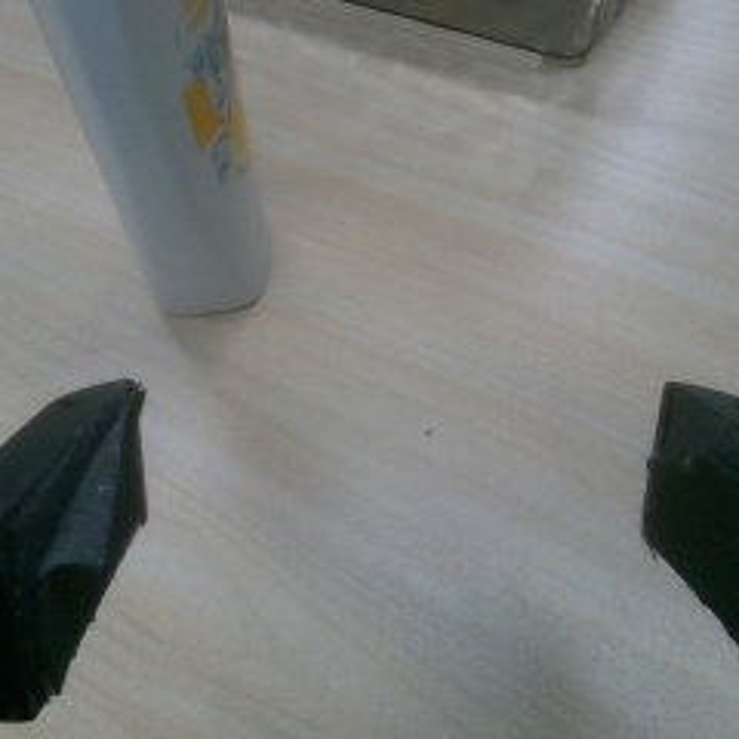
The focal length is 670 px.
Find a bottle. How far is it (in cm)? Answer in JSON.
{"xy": [140, 50], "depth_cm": 11.9}
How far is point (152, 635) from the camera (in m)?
0.137
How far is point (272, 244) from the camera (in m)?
0.199
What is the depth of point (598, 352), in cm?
17.1
